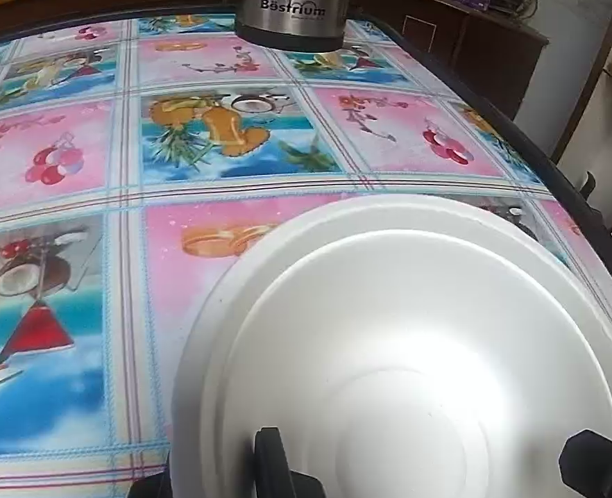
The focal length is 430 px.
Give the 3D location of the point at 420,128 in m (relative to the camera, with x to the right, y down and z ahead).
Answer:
(0.098, -0.103, 0.345)

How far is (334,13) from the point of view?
420mm

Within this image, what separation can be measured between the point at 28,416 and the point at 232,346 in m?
0.101

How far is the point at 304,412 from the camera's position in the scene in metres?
0.131

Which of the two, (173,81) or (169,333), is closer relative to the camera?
(169,333)

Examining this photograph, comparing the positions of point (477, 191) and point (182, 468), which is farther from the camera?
point (477, 191)

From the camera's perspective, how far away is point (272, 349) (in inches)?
4.71

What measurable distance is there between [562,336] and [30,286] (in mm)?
229

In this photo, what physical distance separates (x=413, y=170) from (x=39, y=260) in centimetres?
24.2

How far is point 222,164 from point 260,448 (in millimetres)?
196

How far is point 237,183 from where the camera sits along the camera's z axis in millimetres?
247

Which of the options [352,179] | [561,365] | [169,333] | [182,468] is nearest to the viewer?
[182,468]

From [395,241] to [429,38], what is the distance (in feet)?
4.474

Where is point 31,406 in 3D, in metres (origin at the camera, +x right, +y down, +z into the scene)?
(-0.106, 0.059, 0.134)

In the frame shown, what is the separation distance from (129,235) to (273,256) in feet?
0.383

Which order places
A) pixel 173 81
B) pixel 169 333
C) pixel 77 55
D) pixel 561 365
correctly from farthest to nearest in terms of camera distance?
pixel 77 55 > pixel 173 81 > pixel 169 333 > pixel 561 365

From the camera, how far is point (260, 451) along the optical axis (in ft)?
0.305

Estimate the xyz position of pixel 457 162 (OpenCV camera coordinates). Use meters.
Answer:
(0.119, -0.070, 0.317)

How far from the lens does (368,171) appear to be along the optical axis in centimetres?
27.9

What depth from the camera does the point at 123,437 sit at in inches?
5.30

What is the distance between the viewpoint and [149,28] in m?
0.446

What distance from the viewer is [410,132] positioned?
33.6cm

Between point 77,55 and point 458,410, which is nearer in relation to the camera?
point 458,410
